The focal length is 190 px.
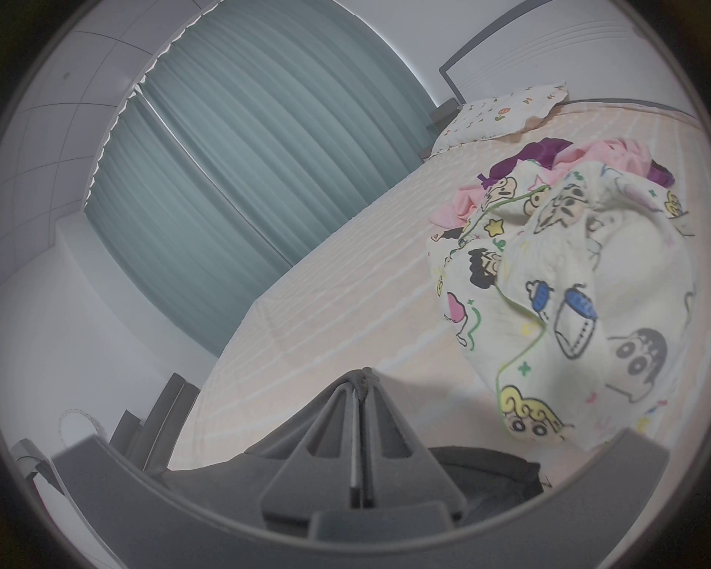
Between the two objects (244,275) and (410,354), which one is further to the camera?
(244,275)

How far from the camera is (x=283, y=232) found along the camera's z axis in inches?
55.30

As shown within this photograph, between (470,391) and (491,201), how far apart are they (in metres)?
0.179

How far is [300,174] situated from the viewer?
3.985ft

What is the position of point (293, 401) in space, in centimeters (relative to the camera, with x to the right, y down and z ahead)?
(-9.6, 18.0, 26.2)

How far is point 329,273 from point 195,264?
165.8 centimetres

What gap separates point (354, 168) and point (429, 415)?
1443 mm

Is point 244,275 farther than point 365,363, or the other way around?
point 244,275

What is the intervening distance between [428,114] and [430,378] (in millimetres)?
1698

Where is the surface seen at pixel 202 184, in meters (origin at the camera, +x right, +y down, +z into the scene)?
(-1.196, -0.784, 1.144)

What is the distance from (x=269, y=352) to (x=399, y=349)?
0.367 metres

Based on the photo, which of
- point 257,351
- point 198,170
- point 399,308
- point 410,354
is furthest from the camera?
point 198,170

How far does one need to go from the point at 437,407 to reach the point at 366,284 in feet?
0.877

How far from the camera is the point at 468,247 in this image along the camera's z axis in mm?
168

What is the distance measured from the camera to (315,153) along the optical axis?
1156mm

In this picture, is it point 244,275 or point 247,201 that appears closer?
point 247,201

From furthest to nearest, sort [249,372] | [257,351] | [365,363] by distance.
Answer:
[257,351], [249,372], [365,363]

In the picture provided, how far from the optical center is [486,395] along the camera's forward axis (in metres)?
0.122

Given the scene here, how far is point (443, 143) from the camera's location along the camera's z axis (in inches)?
30.80

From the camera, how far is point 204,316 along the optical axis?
5.652ft

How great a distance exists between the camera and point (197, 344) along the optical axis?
1852 millimetres

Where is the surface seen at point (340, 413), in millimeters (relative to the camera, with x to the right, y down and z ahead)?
(-6, 50, 66)

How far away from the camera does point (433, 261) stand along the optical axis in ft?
0.863
